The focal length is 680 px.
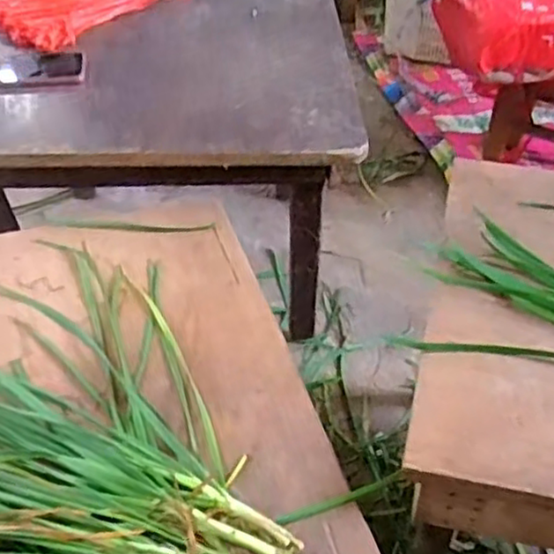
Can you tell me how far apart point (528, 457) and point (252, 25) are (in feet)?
2.78

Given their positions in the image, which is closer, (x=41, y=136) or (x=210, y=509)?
(x=210, y=509)

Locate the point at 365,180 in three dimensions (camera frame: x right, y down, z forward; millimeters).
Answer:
(198, -215, 1531)

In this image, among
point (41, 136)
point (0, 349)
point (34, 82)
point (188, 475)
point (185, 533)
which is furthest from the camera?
point (34, 82)

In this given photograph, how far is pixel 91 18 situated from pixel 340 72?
0.40 meters

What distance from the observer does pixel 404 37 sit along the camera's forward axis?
189.1cm

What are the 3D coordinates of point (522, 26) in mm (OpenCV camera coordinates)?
(409, -415, 1140)

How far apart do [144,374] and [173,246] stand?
19.8cm

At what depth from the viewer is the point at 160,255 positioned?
2.573 feet

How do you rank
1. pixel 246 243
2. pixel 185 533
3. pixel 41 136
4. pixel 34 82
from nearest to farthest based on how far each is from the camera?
pixel 185 533 → pixel 41 136 → pixel 34 82 → pixel 246 243

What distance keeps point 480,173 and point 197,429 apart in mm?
450

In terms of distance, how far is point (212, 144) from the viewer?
33.78 inches

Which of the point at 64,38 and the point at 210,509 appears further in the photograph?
the point at 64,38

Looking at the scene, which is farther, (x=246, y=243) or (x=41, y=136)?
(x=246, y=243)

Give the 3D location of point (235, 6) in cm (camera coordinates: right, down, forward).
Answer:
(-6.6, -44.7, 117.8)

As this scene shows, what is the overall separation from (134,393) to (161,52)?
605 mm

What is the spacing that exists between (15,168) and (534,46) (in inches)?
33.05

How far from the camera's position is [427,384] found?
567 millimetres

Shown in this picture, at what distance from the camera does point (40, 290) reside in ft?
2.46

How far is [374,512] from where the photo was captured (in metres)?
0.95

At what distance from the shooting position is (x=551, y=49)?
1150 millimetres

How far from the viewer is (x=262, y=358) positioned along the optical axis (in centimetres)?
66.1

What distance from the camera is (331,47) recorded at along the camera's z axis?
1088mm
